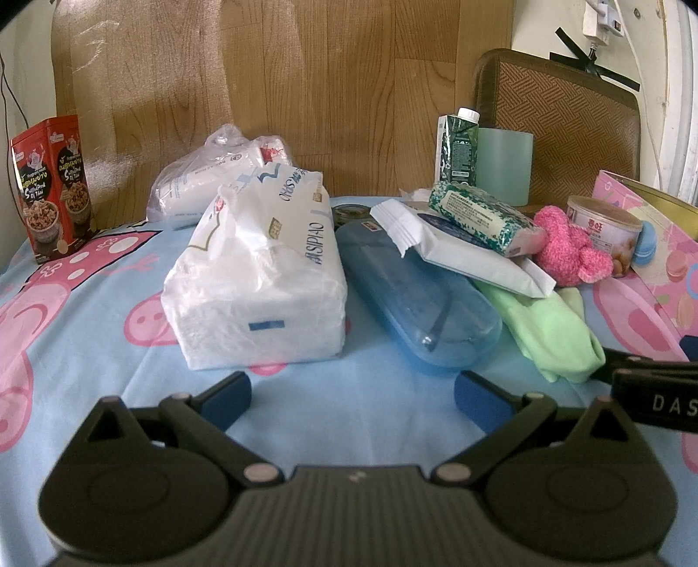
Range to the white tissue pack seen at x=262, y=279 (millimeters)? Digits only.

128

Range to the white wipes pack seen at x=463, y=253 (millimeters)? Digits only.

159

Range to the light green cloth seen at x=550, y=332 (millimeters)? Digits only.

147

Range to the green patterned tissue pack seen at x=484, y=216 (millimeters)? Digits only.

184

